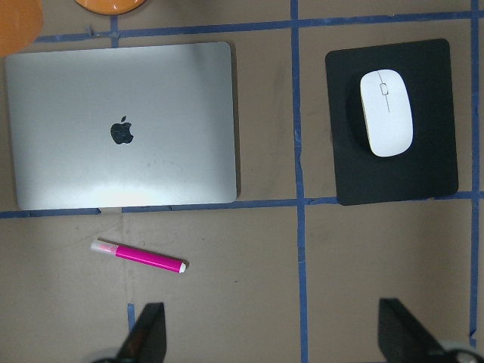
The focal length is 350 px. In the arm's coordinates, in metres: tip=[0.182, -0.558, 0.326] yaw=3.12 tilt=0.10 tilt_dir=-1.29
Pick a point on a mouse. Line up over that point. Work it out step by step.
Mouse: at (389, 121)
Spot straight below the gripper: (260, 220)
Gap right in the image ~ 0.165 m
Gap up in the image ~ 0.128 m
Image right, in the arm's axes = (cos(yaw), sin(yaw)) = (cos(3.12), sin(3.12)) = (-1.000, 0.022)
Image up, in the arm's axes = (-sin(yaw), cos(yaw)) = (-0.022, -1.000)
Move = gap right * image right + gap up * image up = 0.165 * (-1.000, 0.022) + 0.128 * (-0.022, -1.000) = (-0.168, -0.124) m
Goal = tip + move = (0.182, -0.558) + (-0.168, -0.124) = (0.014, -0.682) m
Length of the move = sqrt((-0.168)**2 + (-0.124)**2) = 0.209 m
Lined up to begin with (within 0.02 m)? 0.209 >= 0.02, so no
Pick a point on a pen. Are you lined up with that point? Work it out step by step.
Pen: at (125, 252)
Spot straight below the gripper: (260, 220)
Gap right in the image ~ -0.190 m
Gap up in the image ~ -0.043 m
Image right, in the arm's axes = (cos(yaw), sin(yaw)) = (cos(3.12), sin(3.12)) = (-1.000, 0.022)
Image up, in the arm's axes = (-sin(yaw), cos(yaw)) = (-0.022, -1.000)
Move = gap right * image right + gap up * image up = -0.190 * (-1.000, 0.022) + (-0.043) * (-0.022, -1.000) = (0.191, 0.039) m
Goal = tip + move = (0.182, -0.558) + (0.191, 0.039) = (0.373, -0.519) m
Length of the move = sqrt(0.191**2 + 0.039**2) = 0.195 m
Lined up (within 0.02 m)? 0.195 >= 0.02, so no
